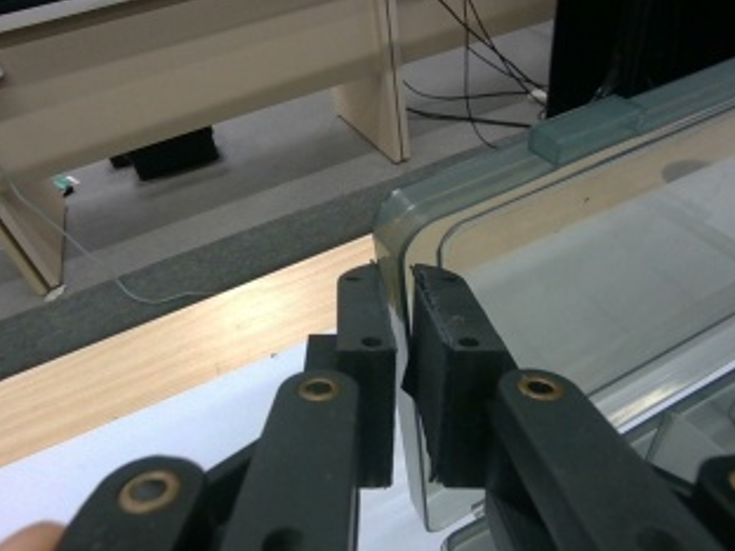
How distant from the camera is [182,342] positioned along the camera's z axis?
13.54 inches

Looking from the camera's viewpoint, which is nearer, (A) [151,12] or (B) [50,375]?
(B) [50,375]

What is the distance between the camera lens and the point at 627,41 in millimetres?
1224

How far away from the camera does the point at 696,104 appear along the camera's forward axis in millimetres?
140

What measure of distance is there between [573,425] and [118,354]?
343mm

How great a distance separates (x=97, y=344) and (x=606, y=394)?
32.1cm

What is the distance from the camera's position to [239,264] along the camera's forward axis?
1454 millimetres

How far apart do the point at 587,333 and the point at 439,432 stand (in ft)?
0.485

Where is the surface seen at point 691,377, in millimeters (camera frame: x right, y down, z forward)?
(138, 44, 220)

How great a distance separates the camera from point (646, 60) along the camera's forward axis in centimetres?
122.2

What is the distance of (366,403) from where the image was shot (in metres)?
0.081

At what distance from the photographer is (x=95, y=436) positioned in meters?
0.269

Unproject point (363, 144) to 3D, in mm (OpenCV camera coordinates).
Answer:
(-15, -488, 1907)

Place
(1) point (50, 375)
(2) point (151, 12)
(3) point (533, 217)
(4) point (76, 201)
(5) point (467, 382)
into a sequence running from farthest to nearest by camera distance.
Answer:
1. (4) point (76, 201)
2. (2) point (151, 12)
3. (1) point (50, 375)
4. (3) point (533, 217)
5. (5) point (467, 382)

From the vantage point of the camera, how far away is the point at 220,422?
0.267m

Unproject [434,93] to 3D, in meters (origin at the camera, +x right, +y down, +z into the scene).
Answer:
(0.277, -0.759, 2.125)

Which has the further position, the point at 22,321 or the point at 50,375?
the point at 22,321

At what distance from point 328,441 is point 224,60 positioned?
1464 mm

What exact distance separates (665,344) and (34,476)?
1.014 ft

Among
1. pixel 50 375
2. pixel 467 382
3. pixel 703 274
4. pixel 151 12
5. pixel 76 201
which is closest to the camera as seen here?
pixel 467 382

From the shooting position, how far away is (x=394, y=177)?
1.707 metres

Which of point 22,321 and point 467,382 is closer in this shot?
point 467,382

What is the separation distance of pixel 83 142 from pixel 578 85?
4.416 feet
